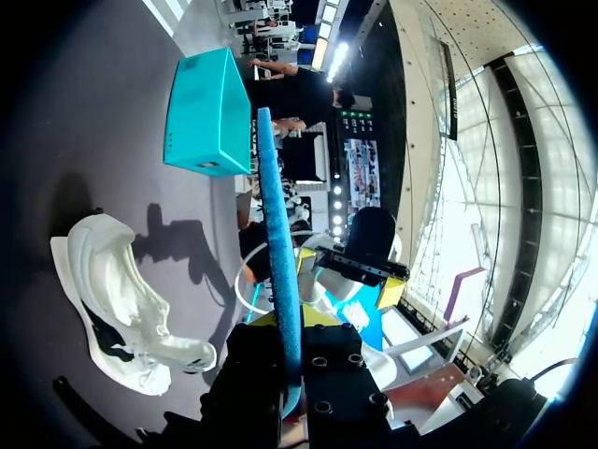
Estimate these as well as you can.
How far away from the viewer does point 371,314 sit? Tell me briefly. The range from the camera to point 371,314 is 159 centimetres.
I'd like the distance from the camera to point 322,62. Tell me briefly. The camera's distance to point 322,62 comes out to 471 centimetres.
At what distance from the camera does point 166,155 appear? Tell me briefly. The image puts point 166,155 at a depth of 34 centimetres.
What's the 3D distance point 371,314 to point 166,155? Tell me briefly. The estimated distance from point 166,155 to point 371,314 is 184 centimetres.
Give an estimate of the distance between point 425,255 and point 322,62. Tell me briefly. From point 425,255 to point 322,62 it is 693 centimetres.
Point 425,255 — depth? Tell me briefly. Point 425,255 lies at roughly 498 centimetres from the camera.
